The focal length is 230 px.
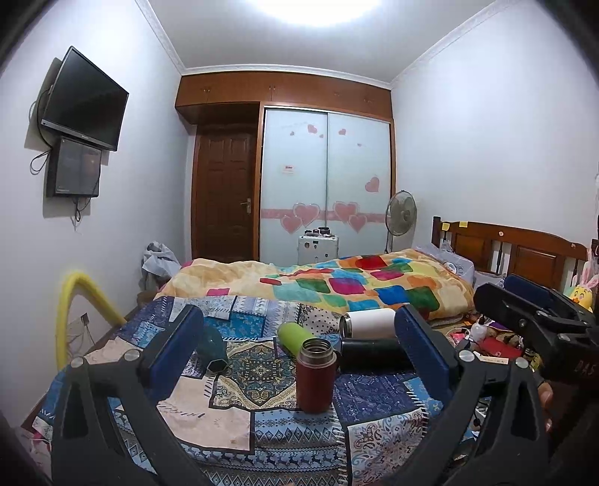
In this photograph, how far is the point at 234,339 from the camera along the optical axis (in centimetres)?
53.6

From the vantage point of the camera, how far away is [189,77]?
1959 millimetres

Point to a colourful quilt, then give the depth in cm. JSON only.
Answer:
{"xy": [356, 284], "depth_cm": 106.4}

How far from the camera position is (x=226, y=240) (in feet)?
9.541

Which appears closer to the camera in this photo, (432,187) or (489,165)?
(489,165)

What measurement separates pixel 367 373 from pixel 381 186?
7.808 ft

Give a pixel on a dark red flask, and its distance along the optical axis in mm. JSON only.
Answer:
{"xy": [315, 374], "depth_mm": 282}

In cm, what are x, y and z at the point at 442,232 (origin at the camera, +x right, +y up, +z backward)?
(118.0, 7.2, -164.6)

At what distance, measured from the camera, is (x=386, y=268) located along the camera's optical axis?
4.131ft

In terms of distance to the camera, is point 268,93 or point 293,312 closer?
point 293,312

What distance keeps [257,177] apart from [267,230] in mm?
569

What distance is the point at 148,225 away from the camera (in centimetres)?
177.2

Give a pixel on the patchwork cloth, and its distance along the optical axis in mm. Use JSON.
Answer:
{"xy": [232, 415], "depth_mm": 272}

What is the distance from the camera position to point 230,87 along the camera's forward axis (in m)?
2.059

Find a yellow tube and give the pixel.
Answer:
(63, 311)

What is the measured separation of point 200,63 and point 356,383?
2.987 metres

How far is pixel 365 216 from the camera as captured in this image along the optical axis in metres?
2.478

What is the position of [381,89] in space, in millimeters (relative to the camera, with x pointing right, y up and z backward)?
(1011, 1893, -2282)

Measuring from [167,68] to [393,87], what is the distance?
8.479 feet

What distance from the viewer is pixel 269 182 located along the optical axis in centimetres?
232.8

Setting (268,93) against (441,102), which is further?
(268,93)
